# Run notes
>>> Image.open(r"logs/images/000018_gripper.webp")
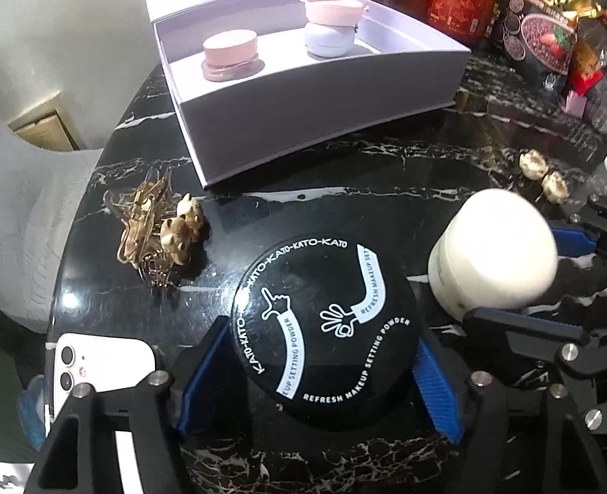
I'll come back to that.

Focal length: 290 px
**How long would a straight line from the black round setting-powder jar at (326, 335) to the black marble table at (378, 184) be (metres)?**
0.106 m

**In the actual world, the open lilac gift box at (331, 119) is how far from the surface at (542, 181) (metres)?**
0.144 m

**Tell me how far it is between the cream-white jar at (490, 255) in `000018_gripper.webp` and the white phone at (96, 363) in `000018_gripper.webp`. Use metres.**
0.184 m

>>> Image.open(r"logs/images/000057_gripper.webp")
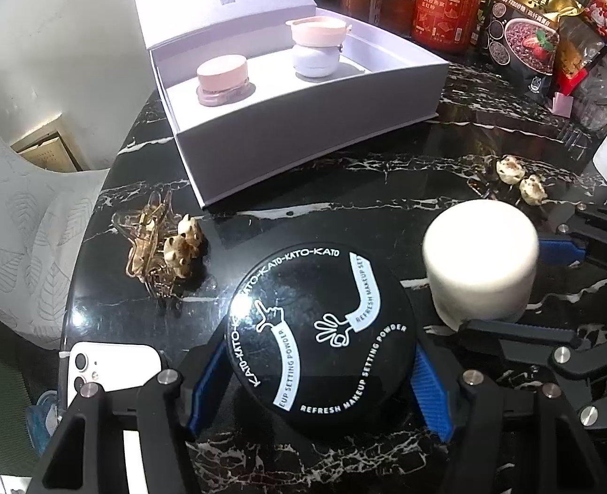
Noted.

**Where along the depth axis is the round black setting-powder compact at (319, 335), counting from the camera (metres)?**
0.094 m

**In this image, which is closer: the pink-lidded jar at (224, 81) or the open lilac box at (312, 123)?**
the open lilac box

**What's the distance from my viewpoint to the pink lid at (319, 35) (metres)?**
0.224 m

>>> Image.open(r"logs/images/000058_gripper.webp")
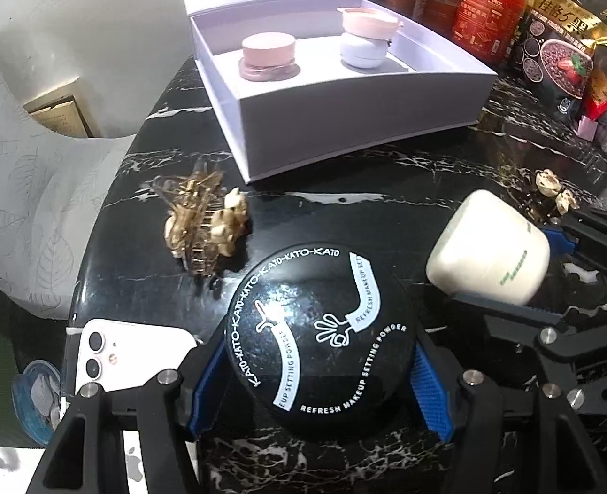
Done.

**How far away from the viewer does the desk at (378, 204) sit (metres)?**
0.171 m

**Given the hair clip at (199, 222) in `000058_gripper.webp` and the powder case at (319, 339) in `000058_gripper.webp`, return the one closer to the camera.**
the powder case

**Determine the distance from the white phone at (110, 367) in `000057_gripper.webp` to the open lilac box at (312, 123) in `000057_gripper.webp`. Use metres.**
0.194 m

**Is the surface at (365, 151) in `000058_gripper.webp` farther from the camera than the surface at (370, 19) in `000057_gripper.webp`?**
nope

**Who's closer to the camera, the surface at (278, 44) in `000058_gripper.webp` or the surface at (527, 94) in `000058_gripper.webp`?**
the surface at (278, 44) in `000058_gripper.webp`

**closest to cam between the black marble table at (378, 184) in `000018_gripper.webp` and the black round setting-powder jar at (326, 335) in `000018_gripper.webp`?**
the black round setting-powder jar

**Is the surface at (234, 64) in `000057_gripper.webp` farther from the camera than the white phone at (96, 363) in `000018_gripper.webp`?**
yep

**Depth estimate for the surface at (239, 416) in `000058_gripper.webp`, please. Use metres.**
0.112 m

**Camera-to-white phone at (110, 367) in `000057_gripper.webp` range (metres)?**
0.123 m

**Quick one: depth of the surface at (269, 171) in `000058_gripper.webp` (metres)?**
0.175 m

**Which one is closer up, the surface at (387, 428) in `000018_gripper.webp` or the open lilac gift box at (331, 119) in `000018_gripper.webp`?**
the surface at (387, 428) in `000018_gripper.webp`

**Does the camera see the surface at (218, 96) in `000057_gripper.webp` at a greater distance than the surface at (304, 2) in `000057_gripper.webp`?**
nope

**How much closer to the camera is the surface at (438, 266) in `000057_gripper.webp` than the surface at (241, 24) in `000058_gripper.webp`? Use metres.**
0.148 m

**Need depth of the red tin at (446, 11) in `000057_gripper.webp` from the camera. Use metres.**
0.281 m

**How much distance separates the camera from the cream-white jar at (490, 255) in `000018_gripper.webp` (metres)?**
0.092 m

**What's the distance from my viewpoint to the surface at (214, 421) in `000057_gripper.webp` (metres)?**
0.118 m

